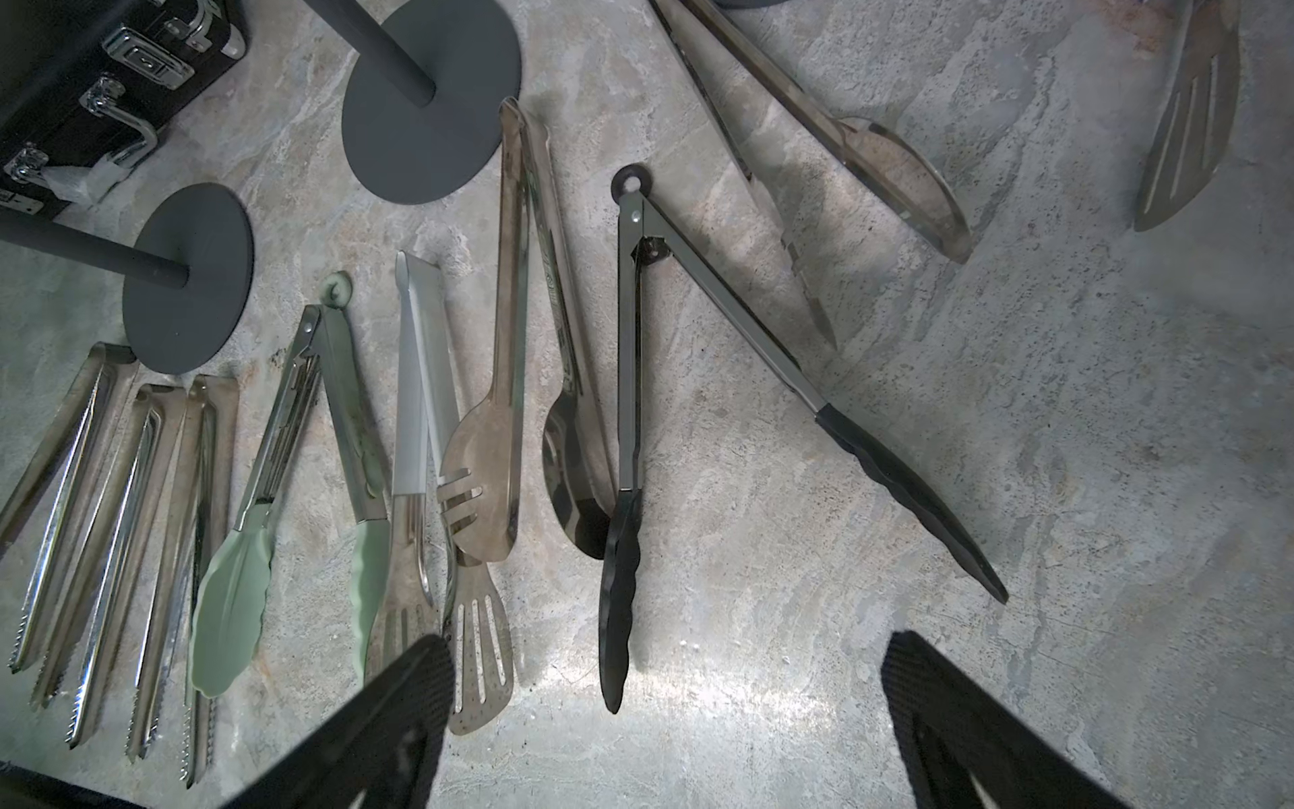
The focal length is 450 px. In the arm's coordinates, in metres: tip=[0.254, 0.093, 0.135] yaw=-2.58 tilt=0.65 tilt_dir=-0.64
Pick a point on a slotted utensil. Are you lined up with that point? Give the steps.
Slotted utensil: pixel (1193, 133)
Spot straight below the gripper: (731, 550)
Gap right in the picture ~ 0.189 m
Gap up in the picture ~ 0.163 m
Picture right, in the arm's axes = (cos(yaw), sin(yaw)) = (cos(-2.58), sin(-2.58)) = (-0.846, -0.533)
Picture up, in the arm's axes = (-sin(yaw), cos(yaw)) = (0.533, -0.846)
Move = gap right * picture right + gap up * picture up = 0.189 * (-0.846, -0.533) + 0.163 * (0.533, -0.846) = (-0.073, -0.239) m
Goal = tip + move = (0.254, 0.093) + (-0.073, -0.239) = (0.181, -0.146) m
Distance to move = sqrt((-0.073)**2 + (-0.239)**2) = 0.250 m
Lined up (within 0.02 m)? 0.250 >= 0.02, so no
